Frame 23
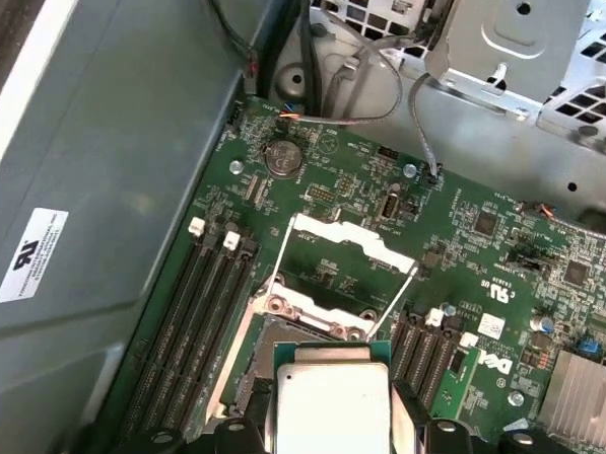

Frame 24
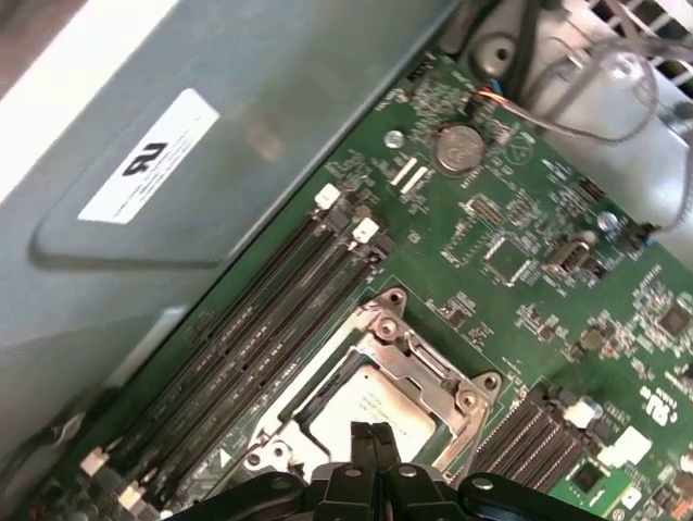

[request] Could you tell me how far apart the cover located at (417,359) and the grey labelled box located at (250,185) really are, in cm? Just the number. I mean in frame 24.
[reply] 10.0
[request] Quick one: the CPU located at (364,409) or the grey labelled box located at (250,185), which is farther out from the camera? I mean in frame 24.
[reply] CPU
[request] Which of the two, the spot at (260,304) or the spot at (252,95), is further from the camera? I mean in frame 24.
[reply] spot at (260,304)
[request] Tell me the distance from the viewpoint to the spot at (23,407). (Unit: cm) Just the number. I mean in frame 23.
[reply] 15.6
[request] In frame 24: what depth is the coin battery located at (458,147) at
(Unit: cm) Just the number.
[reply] 18.4
